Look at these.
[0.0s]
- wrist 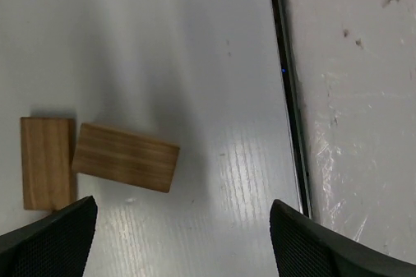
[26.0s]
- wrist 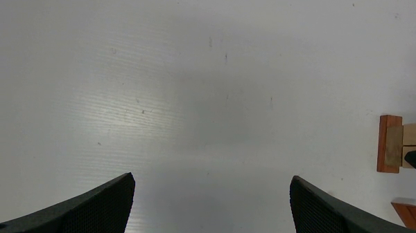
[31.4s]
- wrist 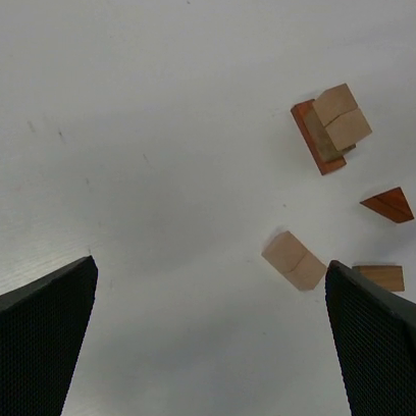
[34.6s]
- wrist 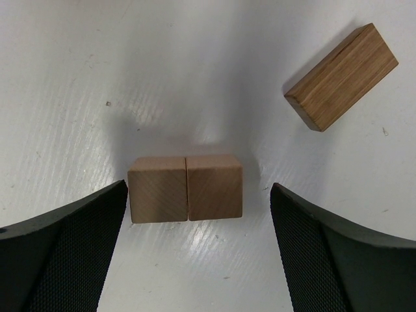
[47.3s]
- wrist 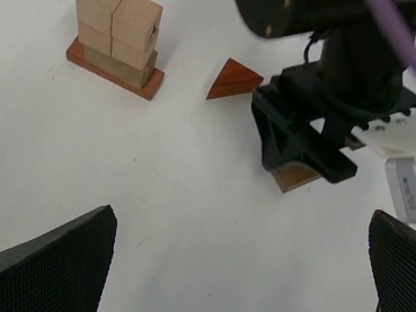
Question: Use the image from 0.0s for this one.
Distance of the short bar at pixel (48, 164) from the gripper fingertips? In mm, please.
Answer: 103

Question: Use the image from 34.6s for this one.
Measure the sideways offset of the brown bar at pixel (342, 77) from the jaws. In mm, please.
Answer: 83 right

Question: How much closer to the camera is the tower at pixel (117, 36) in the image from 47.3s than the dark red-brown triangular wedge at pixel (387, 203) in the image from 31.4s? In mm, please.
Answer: 98

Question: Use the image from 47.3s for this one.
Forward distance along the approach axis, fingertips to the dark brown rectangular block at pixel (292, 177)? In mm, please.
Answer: 158

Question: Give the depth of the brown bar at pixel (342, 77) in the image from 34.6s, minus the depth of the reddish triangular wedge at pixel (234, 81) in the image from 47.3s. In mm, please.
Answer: -303

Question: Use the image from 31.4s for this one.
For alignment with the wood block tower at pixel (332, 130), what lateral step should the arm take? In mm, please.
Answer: 119 right

